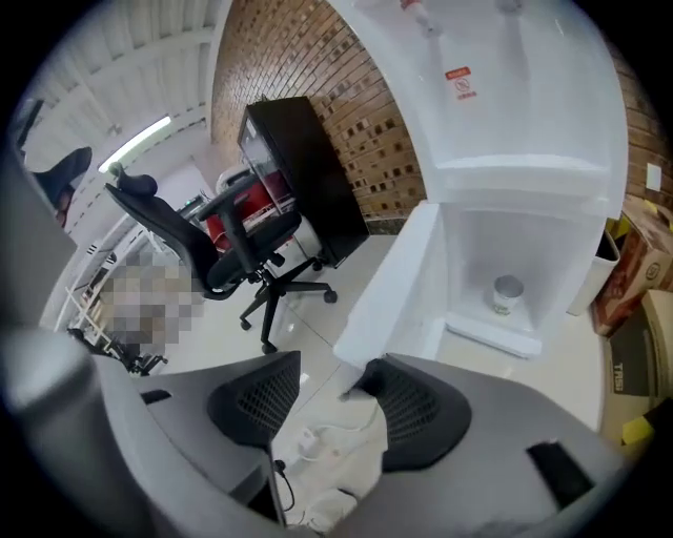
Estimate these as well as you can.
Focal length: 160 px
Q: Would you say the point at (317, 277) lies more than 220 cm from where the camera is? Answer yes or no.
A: No.
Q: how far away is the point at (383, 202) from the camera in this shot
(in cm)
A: Depth: 92.5 cm.
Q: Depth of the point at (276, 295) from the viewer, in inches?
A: I'd say 31.7 in.
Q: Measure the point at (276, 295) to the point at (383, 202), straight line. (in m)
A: Estimated: 0.840 m.
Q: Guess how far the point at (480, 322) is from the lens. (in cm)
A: About 33.9 cm.
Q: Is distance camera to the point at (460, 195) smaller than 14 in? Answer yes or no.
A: Yes.
